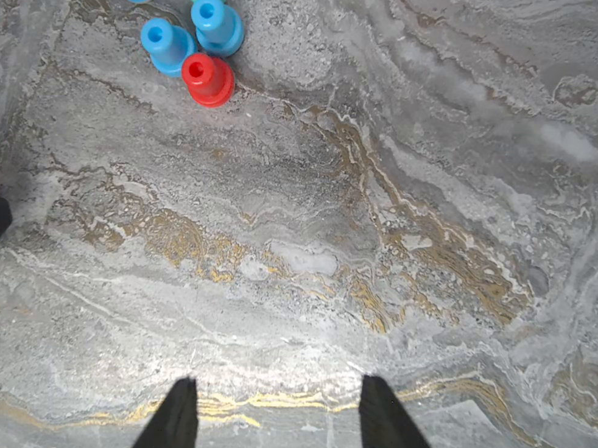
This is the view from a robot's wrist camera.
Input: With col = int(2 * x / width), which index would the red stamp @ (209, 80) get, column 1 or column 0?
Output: Column 0.
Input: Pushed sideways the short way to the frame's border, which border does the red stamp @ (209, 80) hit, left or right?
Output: Left.
